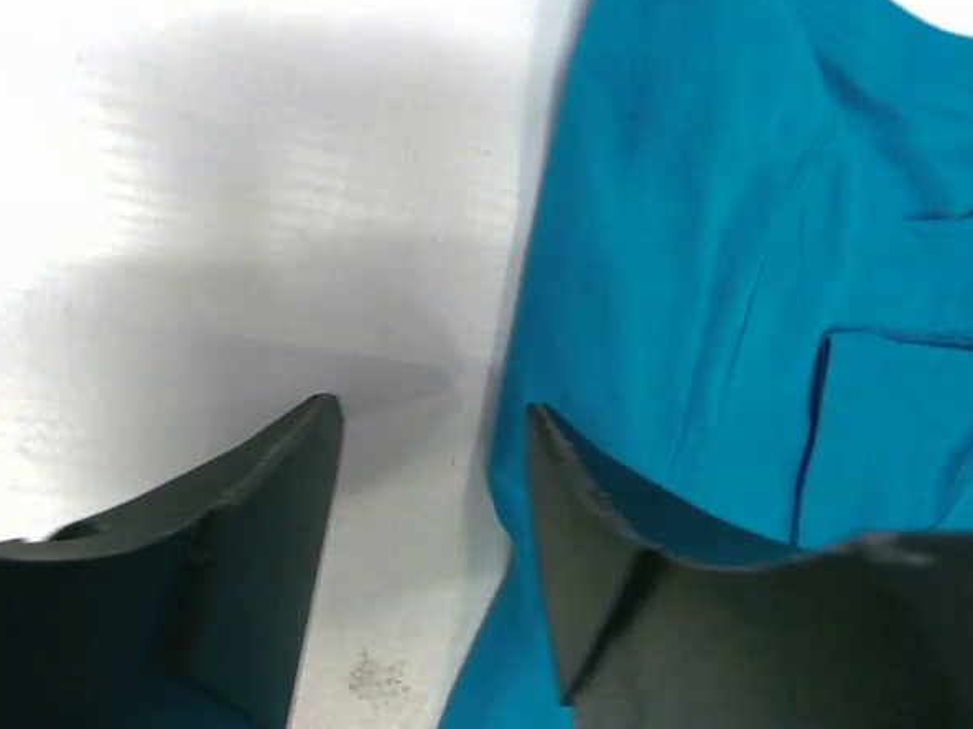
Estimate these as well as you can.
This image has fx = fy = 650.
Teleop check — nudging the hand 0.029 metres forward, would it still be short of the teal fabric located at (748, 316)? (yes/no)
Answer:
Yes
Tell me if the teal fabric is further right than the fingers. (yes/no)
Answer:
Yes
